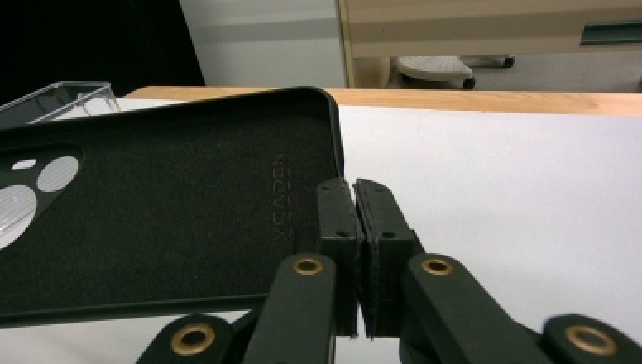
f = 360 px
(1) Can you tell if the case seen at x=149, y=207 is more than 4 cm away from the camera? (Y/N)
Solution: Y
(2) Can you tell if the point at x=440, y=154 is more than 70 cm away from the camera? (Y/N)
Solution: N
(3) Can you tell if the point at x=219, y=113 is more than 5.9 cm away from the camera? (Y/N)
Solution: Y
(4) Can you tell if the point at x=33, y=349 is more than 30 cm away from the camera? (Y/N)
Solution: N
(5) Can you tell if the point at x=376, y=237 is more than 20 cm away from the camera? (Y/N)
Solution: N
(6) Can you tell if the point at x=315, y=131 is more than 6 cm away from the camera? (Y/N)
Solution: Y
